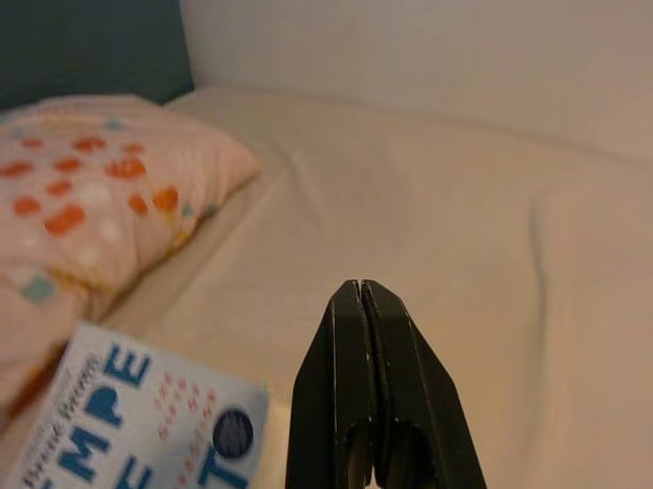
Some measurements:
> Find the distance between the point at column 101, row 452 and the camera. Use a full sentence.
The point at column 101, row 452 appears at a camera distance of 12.2 inches.
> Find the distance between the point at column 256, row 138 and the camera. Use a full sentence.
The point at column 256, row 138 appears at a camera distance of 30.2 inches.
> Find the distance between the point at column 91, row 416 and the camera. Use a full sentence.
The point at column 91, row 416 appears at a camera distance of 12.8 inches.
